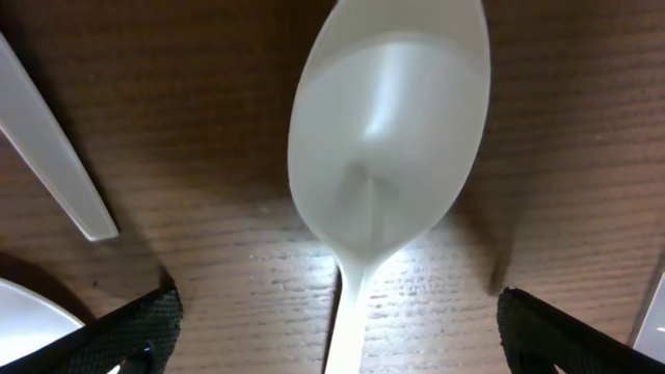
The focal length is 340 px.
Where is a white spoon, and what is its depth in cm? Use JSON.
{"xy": [393, 94], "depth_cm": 6.8}
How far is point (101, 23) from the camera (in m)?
0.063
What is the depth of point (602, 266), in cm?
9.9
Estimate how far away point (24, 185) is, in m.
0.076
